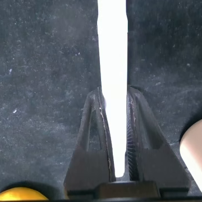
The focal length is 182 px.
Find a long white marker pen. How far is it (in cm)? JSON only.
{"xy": [112, 45], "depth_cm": 9.7}
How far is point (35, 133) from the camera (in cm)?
13.8
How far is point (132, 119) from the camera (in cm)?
9.5
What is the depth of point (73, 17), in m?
0.098
